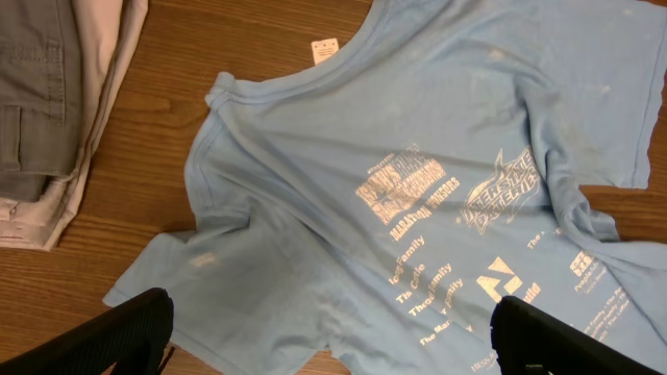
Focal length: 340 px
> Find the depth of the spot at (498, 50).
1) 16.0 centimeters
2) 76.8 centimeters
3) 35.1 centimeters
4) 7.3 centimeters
3) 35.1 centimeters
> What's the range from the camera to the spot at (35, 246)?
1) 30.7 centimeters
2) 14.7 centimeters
1) 30.7 centimeters
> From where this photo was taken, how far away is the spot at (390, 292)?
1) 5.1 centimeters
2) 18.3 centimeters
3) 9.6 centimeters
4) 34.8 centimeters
4) 34.8 centimeters
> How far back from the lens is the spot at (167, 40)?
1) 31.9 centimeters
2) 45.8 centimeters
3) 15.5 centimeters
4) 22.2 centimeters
1) 31.9 centimeters
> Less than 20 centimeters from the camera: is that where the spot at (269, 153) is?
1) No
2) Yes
1) No
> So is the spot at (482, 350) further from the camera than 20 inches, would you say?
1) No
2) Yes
1) No
